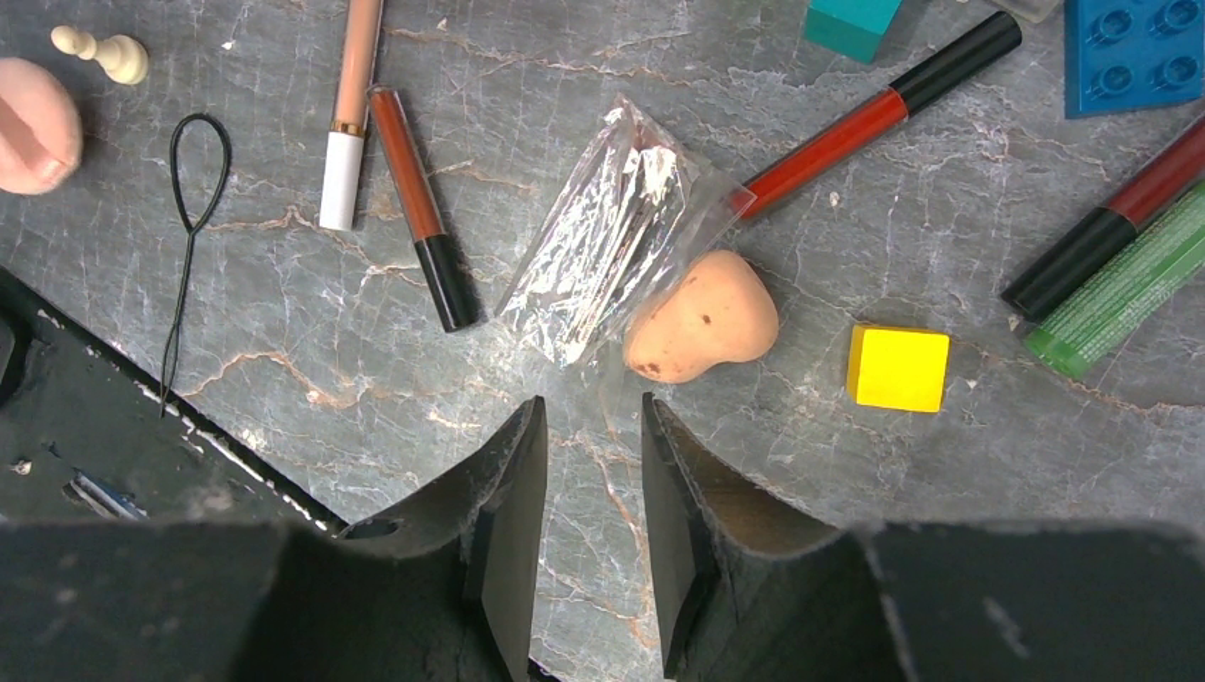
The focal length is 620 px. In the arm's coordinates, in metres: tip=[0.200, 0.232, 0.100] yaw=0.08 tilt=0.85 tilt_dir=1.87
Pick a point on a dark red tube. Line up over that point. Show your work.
Dark red tube: at (1109, 220)
Where the gripper would land: (641, 379)
Offset right in the picture ~ 0.144 m
Offset up in the picture ~ 0.052 m
Picture right, in the arm's axes = (cos(yaw), sin(yaw)) = (cos(0.08), sin(0.08)) = (0.997, 0.080)
Picture up, in the arm's axes = (-sin(yaw), cos(yaw)) = (-0.080, 0.997)
Move = offset right * picture right + offset up * picture up = 0.144 * (0.997, 0.080) + 0.052 * (-0.080, 0.997) = (0.139, 0.063) m
Goal = tip + move = (0.200, 0.232) + (0.139, 0.063) = (0.339, 0.295) m
Length of the move = sqrt(0.139**2 + 0.063**2) = 0.153 m
Lined up to begin with (within 0.02 m)? 0.153 >= 0.02, so no
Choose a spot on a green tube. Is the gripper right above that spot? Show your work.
Green tube: at (1121, 291)
Where the gripper would land: (641, 379)
Offset right in the picture ~ 0.145 m
Offset up in the picture ~ 0.030 m
Picture right, in the arm's axes = (cos(yaw), sin(yaw)) = (cos(0.08), sin(0.08)) = (0.997, 0.080)
Picture up, in the arm's axes = (-sin(yaw), cos(yaw)) = (-0.080, 0.997)
Move = offset right * picture right + offset up * picture up = 0.145 * (0.997, 0.080) + 0.030 * (-0.080, 0.997) = (0.142, 0.042) m
Goal = tip + move = (0.200, 0.232) + (0.142, 0.042) = (0.342, 0.274) m
Length of the move = sqrt(0.142**2 + 0.042**2) = 0.148 m
Lined up (within 0.02 m)? 0.148 >= 0.02, so no
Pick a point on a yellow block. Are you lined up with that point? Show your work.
Yellow block: at (898, 367)
Where the gripper would land: (641, 379)
Offset right in the picture ~ 0.082 m
Offset up in the picture ~ 0.006 m
Picture right, in the arm's axes = (cos(yaw), sin(yaw)) = (cos(0.08), sin(0.08)) = (0.997, 0.080)
Picture up, in the arm's axes = (-sin(yaw), cos(yaw)) = (-0.080, 0.997)
Move = offset right * picture right + offset up * picture up = 0.082 * (0.997, 0.080) + 0.006 * (-0.080, 0.997) = (0.081, 0.013) m
Goal = tip + move = (0.200, 0.232) + (0.081, 0.013) = (0.281, 0.245) m
Length of the move = sqrt(0.081**2 + 0.013**2) = 0.082 m
Lined up (within 0.02 m)? 0.082 >= 0.02, so no
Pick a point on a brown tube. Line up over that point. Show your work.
Brown tube: at (424, 206)
Where the gripper would land: (641, 379)
Offset right in the picture ~ -0.091 m
Offset up in the picture ~ 0.065 m
Picture right, in the arm's axes = (cos(yaw), sin(yaw)) = (cos(0.08), sin(0.08)) = (0.997, 0.080)
Picture up, in the arm's axes = (-sin(yaw), cos(yaw)) = (-0.080, 0.997)
Move = offset right * picture right + offset up * picture up = -0.091 * (0.997, 0.080) + 0.065 * (-0.080, 0.997) = (-0.096, 0.058) m
Goal = tip + move = (0.200, 0.232) + (-0.096, 0.058) = (0.104, 0.290) m
Length of the move = sqrt((-0.096)**2 + 0.058**2) = 0.112 m
Lined up to begin with (within 0.02 m)? 0.112 >= 0.02, so no
